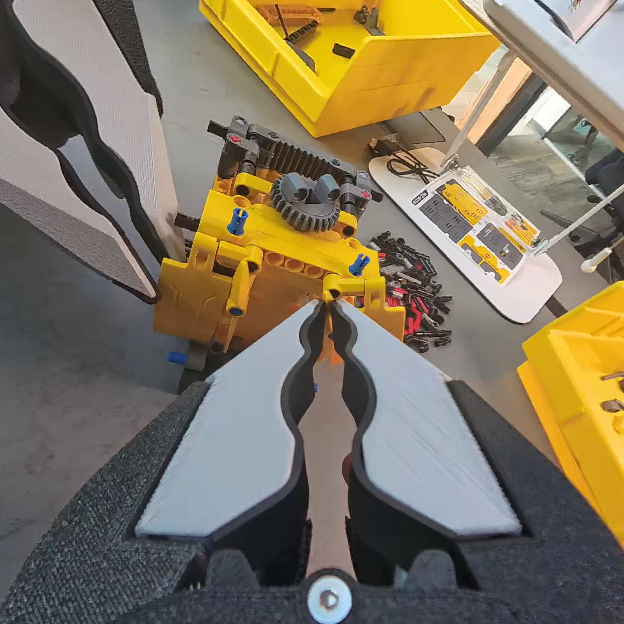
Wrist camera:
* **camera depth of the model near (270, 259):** 6.0 inches
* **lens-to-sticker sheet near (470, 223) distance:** 16.2 inches
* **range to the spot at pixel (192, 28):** 16.9 inches
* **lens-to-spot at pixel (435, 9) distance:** 20.5 inches
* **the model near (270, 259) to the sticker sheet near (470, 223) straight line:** 12.8 inches
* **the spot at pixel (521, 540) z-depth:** 2.3 inches
